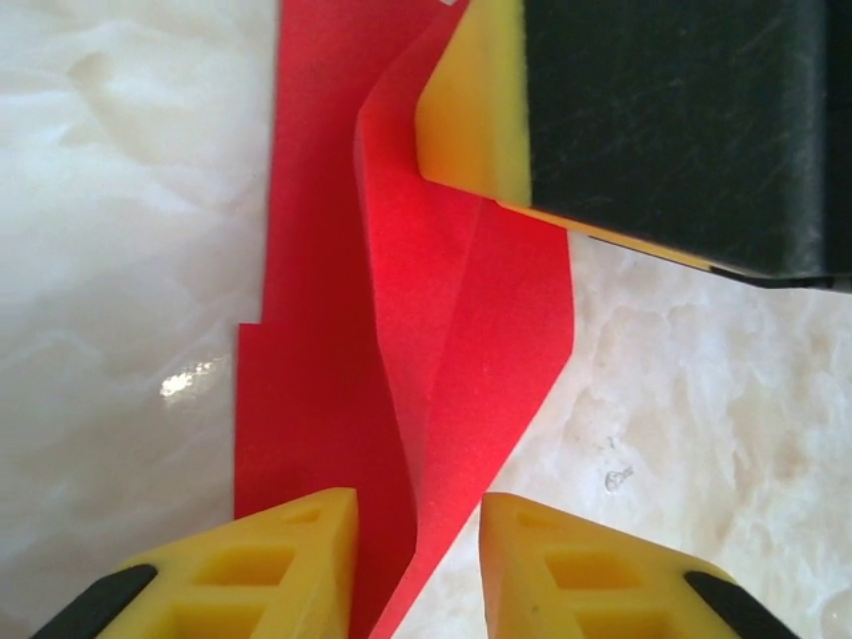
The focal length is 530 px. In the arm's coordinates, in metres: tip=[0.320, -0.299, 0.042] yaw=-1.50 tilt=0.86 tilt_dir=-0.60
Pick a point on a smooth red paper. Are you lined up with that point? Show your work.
Smooth red paper: at (313, 400)
Where the gripper would land if it went straight down: (357, 498)
Gap right in the image ≈ -0.011 m
Gap up in the image ≈ 0.021 m
Image right, in the arm's axes = (cos(yaw), sin(yaw)) = (cos(-1.50), sin(-1.50)) = (0.071, -0.997)
Image up, in the arm's axes = (-sin(yaw), cos(yaw)) = (0.997, 0.071)
Move = gap right × image right + gap up × image up = -0.011 × (0.071, -0.997) + 0.021 × (0.997, 0.071) = (0.020, 0.012) m
Target = tip + move = (0.320, -0.299) + (0.020, 0.012) = (0.340, -0.287) m
Distance to move = √(0.020² + 0.012²) = 0.023 m
Lined up (within 0.02 m)? 0.023 ≥ 0.02, so no
